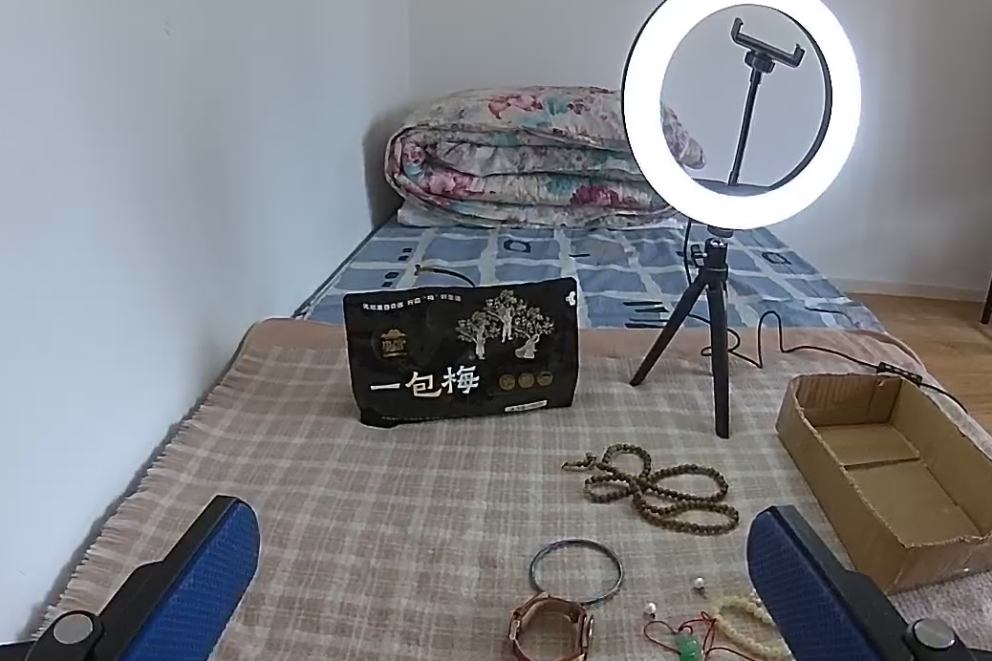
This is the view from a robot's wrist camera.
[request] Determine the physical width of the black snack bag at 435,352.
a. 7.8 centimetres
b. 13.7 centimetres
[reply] b
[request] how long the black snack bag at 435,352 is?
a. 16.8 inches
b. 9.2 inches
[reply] b
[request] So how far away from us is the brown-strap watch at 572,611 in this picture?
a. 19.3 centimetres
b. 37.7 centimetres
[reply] b
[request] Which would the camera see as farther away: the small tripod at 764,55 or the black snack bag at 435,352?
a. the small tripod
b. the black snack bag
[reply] b
